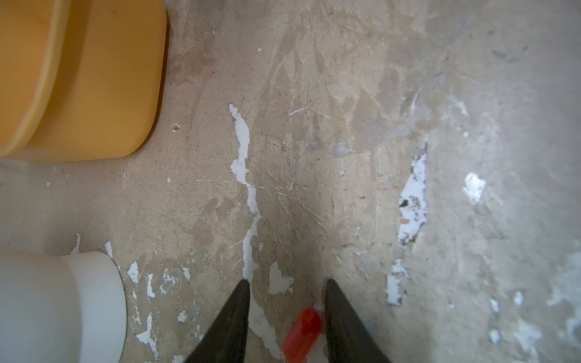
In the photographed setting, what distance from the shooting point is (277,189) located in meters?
0.115

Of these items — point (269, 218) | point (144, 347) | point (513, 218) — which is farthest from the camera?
point (144, 347)

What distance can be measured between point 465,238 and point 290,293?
80 millimetres

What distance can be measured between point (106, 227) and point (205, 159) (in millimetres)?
125

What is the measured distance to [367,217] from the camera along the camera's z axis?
94 mm

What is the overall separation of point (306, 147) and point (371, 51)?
0.179ft

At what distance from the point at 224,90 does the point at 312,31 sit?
6.6 cm

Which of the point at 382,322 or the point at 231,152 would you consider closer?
the point at 382,322

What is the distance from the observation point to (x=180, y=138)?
153 millimetres

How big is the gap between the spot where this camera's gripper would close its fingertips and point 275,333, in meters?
0.029

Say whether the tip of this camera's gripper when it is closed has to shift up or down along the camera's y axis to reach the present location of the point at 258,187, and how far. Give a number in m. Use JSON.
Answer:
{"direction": "up", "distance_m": 0.045}

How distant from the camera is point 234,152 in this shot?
13.0 cm

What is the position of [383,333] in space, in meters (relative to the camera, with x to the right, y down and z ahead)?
(0.041, 0.062, 0.087)

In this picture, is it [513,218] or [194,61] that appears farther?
[194,61]

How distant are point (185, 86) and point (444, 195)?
177mm

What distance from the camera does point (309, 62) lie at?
0.115 m

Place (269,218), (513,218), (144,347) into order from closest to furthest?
(513,218) < (269,218) < (144,347)

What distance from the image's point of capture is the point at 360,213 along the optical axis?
0.314 ft

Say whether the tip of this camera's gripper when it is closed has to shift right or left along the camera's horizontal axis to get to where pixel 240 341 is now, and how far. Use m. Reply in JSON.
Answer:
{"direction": "left", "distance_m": 0.019}

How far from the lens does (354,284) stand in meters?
0.093

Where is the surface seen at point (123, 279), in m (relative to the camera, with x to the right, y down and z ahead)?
(-0.134, 0.077, 0.164)

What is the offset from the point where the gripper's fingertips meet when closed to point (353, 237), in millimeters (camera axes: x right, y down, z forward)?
(30, -24, 1)

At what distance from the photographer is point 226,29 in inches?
5.70

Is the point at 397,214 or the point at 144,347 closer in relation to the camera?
the point at 397,214

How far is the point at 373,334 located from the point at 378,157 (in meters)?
0.073

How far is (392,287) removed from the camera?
3.44 inches

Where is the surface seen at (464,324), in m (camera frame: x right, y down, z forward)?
(0.066, 0.051, 0.076)
